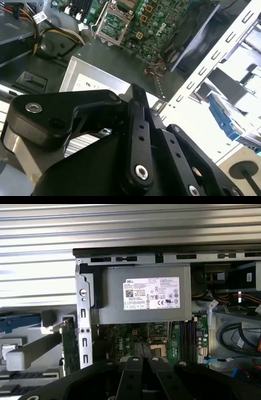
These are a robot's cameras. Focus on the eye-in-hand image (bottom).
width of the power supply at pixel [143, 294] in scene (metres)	0.078
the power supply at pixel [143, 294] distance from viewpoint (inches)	8.8
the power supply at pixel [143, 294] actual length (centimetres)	12.1
